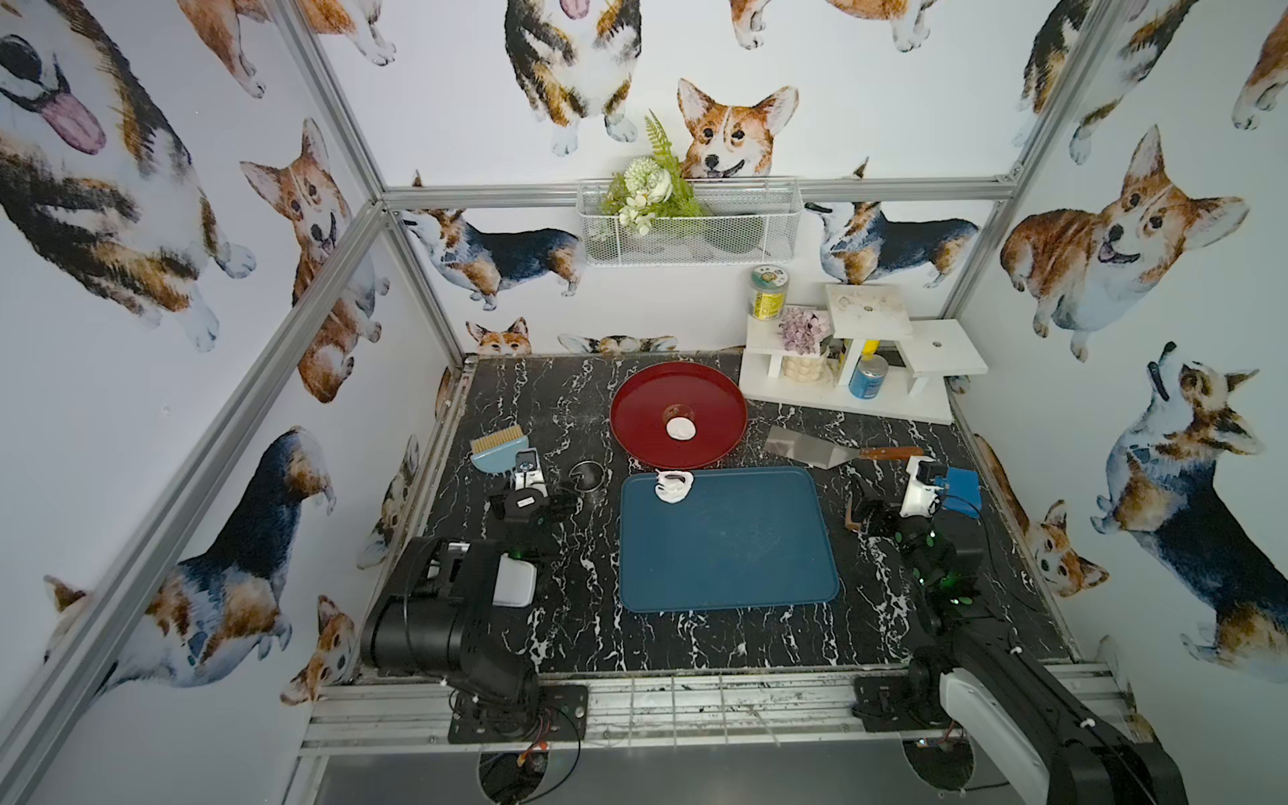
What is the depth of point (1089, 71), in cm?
78.9
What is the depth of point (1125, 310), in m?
0.76
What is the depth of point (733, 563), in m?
0.90
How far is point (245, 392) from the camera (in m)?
0.62
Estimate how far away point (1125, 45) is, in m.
0.74
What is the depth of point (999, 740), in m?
0.55
